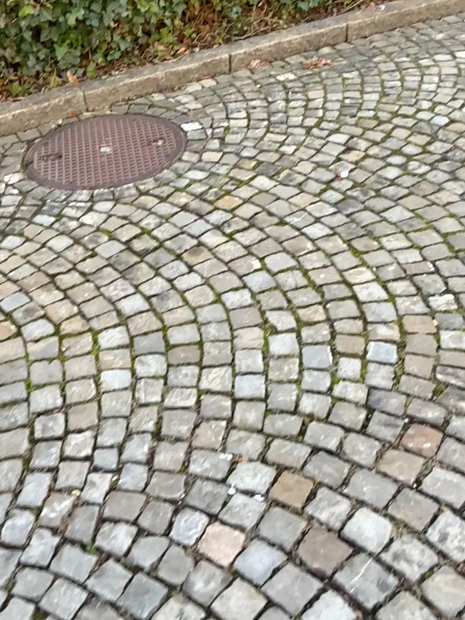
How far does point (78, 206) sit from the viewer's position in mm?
3034

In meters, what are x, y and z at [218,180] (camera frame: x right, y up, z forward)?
(-0.06, 0.54, 3.15)

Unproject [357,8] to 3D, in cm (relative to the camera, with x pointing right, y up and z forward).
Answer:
(75, 179, 449)

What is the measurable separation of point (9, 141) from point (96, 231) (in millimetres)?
1048

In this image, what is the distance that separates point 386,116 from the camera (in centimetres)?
354

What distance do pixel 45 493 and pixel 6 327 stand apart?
0.72 meters

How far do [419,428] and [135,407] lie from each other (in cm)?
76

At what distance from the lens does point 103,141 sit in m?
3.49

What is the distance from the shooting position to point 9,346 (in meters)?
2.36

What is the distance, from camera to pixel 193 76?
3978 millimetres

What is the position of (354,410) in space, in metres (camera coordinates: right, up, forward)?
(0.33, -0.27, 2.07)

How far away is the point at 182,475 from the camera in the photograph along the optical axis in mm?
1925

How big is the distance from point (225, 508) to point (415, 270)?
115 cm

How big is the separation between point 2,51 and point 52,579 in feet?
9.21

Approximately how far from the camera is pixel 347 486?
188 cm

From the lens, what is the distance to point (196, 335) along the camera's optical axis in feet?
7.73

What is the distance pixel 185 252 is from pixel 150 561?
1.25 metres

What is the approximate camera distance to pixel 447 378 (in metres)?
2.17
